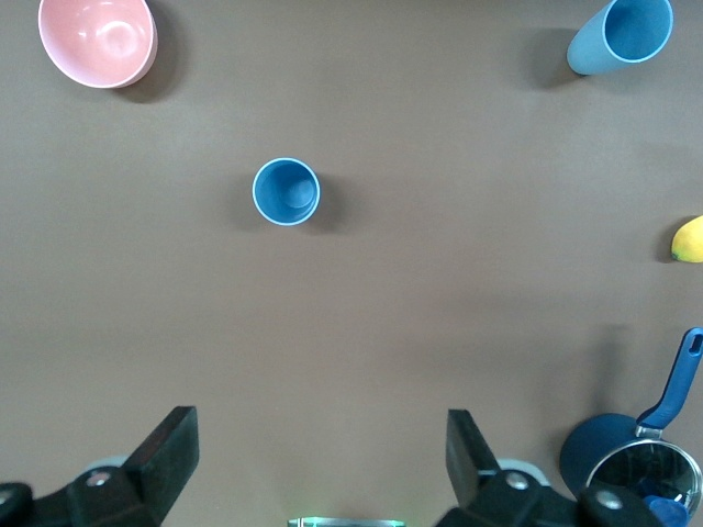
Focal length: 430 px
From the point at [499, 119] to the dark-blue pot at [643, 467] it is 0.551 meters.
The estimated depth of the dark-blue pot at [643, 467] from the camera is 0.622 meters.
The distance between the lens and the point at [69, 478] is 0.683 meters.
